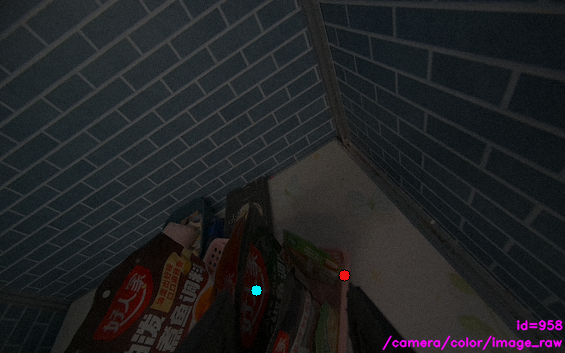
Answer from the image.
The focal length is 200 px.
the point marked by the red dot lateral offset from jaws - right: 0.096 metres
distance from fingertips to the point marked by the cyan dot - 0.168 metres
